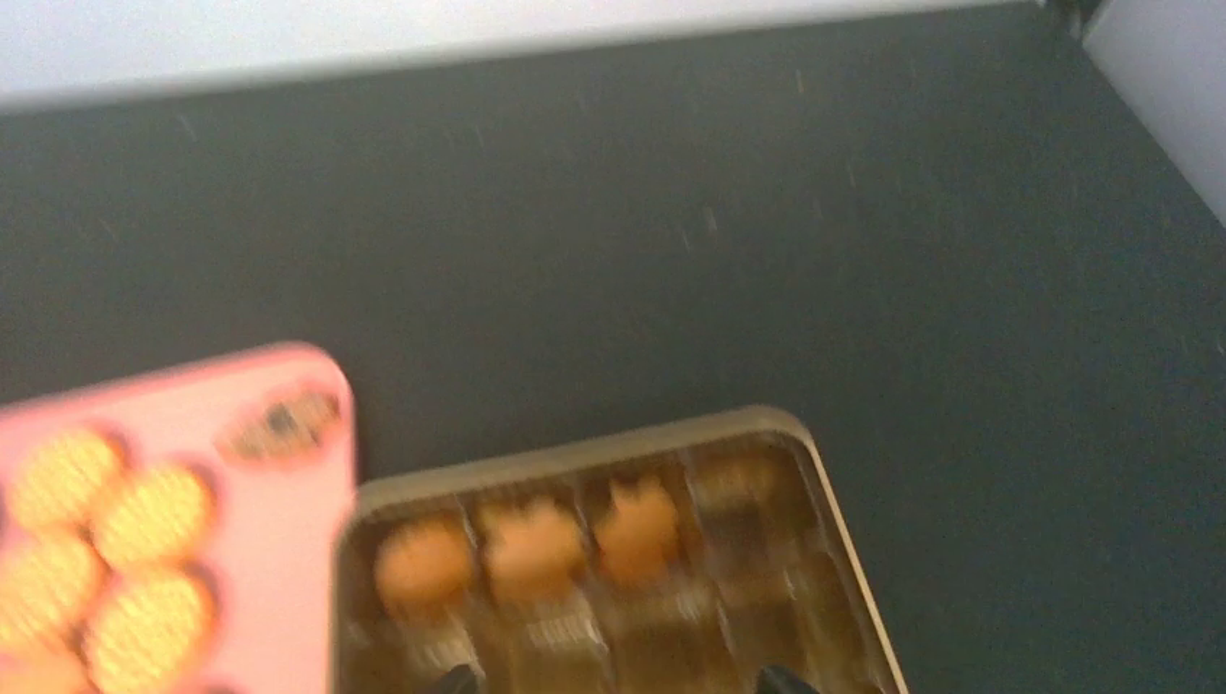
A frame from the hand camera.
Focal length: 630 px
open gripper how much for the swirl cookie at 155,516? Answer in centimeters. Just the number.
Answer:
5
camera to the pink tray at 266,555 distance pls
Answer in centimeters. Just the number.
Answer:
27
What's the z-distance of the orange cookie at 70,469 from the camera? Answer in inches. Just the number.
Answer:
11
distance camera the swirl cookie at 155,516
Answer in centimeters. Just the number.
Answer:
27
